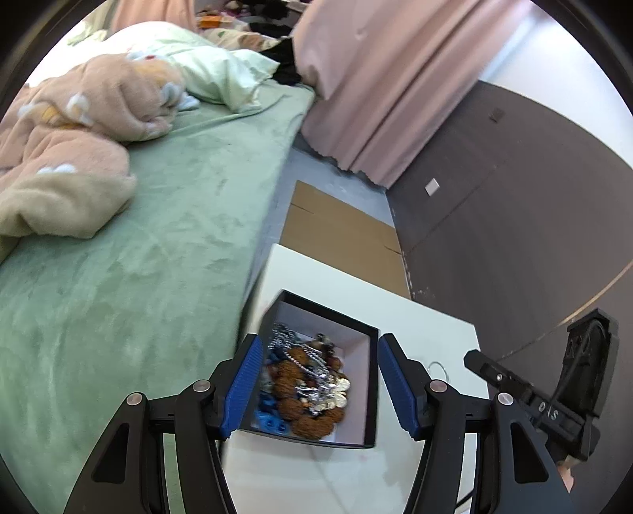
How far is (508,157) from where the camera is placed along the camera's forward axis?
74.6cm

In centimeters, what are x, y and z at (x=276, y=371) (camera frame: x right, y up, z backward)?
(-3.5, -7.9, -18.6)

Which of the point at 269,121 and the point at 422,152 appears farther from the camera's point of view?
the point at 422,152

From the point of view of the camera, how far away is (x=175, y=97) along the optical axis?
0.944 ft

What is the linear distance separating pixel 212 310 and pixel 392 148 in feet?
5.06

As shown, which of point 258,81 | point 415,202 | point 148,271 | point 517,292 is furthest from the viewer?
point 415,202

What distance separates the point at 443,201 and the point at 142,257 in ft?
4.23

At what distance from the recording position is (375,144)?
1362 mm

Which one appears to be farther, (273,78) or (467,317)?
(273,78)

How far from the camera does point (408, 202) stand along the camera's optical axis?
1.42 meters

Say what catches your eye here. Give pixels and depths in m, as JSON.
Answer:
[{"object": "dark wall", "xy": [514, 218], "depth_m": 0.691}, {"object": "white table", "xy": [327, 276], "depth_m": 0.317}, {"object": "black box", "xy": [365, 390], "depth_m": 0.200}, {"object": "green sheet", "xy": [139, 244], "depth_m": 0.206}]

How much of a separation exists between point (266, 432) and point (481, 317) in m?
0.87

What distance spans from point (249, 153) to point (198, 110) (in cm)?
21.1

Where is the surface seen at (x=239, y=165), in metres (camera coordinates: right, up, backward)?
(-0.137, 0.189, -0.373)

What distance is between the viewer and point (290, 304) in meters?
0.20

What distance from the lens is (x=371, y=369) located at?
20.7 cm

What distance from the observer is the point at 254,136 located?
1.508ft

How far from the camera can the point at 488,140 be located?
2.848 feet
